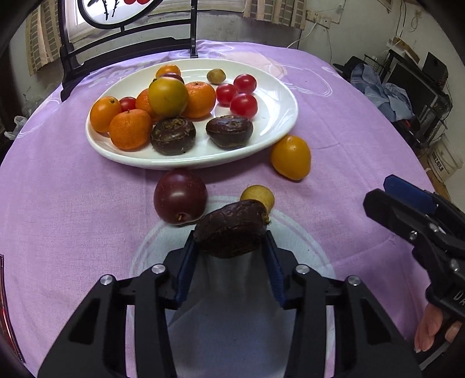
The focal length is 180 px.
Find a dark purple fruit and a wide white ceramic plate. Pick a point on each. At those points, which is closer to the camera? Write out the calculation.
Dark purple fruit: at (180, 196), depth: about 11.0 cm
Wide white ceramic plate: at (278, 108), depth: about 20.0 cm
Compare the depths: 11.0 < 20.0
Closer: dark purple fruit
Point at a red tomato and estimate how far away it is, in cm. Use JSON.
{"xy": [244, 105], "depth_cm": 17.6}
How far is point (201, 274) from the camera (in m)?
0.113
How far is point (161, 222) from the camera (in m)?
0.130
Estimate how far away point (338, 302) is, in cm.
6.1
